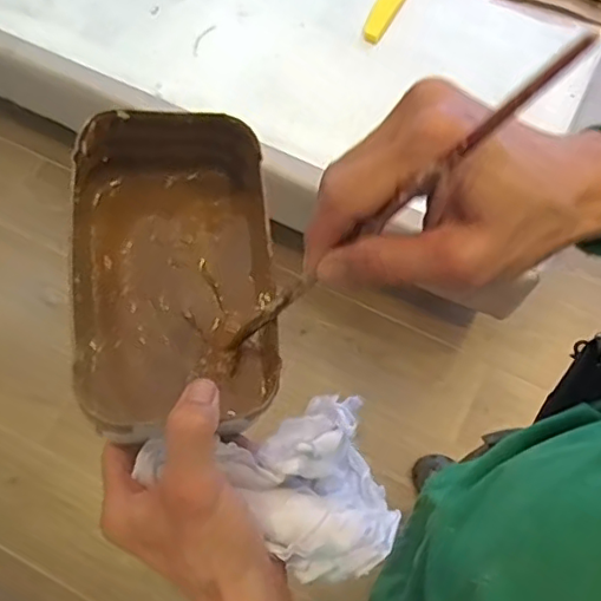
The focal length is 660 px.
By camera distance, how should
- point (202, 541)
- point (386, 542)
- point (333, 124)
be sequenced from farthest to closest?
point (333, 124)
point (386, 542)
point (202, 541)

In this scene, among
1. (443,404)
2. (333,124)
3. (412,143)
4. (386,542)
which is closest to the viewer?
(412,143)

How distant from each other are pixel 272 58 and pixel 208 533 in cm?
118.2

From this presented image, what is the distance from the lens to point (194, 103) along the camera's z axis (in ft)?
4.12

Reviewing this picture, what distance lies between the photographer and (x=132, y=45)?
1308 mm

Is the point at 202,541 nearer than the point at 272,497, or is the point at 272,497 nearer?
the point at 202,541

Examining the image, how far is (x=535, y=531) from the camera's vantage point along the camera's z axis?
0.35 metres

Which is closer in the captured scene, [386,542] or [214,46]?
[386,542]

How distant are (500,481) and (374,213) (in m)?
0.24

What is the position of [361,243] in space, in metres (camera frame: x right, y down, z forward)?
(0.025, -0.023, 0.268)

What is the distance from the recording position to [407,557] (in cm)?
50.7

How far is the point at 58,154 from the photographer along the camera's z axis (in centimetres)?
168.0

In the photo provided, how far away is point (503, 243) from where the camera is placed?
25.2 centimetres

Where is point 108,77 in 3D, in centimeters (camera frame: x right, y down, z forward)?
(-36.4, -42.2, 126.3)

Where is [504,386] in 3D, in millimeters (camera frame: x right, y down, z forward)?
(446, 188, 1437)

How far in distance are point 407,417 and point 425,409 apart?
4.3 cm

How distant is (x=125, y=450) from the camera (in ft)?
1.22

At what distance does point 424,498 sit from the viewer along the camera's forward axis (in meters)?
0.53

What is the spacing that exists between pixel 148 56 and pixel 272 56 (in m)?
0.24

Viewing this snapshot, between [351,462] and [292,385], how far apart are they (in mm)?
956

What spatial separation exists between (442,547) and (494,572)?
66mm

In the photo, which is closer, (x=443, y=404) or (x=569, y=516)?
(x=569, y=516)

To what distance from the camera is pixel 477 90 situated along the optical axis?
1384 millimetres
